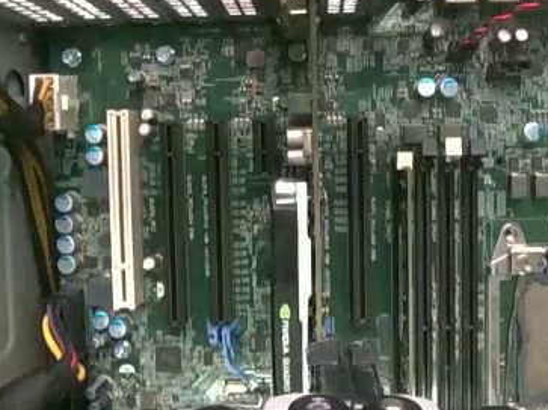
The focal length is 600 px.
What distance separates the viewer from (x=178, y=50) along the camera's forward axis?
0.861 feet

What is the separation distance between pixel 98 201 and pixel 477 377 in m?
0.187

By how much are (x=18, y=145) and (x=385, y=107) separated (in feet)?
0.500

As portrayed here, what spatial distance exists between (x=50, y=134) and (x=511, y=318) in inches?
8.60

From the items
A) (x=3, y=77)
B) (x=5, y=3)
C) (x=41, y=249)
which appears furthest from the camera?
(x=41, y=249)

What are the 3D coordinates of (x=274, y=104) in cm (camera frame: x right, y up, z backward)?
(0.0, 4.4, -26.1)

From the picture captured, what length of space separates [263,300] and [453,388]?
0.307 feet

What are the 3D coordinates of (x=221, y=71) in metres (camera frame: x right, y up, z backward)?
(-0.023, 0.059, -0.262)

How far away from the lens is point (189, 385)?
0.903 ft

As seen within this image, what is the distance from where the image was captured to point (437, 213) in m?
0.258

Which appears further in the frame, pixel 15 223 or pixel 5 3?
pixel 15 223

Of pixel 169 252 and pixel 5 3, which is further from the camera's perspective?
pixel 169 252

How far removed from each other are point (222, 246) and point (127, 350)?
0.065 meters

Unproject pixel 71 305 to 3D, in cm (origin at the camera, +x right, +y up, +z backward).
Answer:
(-8.6, -4.3, -26.2)

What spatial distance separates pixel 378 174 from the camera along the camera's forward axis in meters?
0.260

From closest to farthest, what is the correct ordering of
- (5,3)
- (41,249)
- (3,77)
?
(5,3)
(3,77)
(41,249)

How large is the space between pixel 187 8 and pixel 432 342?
177 millimetres

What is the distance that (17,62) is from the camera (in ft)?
0.831

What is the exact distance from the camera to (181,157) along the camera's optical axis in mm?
264

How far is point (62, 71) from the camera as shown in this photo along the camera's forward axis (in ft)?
0.876

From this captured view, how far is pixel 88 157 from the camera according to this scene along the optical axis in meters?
0.262

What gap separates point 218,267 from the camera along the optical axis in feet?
0.883

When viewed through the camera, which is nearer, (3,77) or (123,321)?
(3,77)
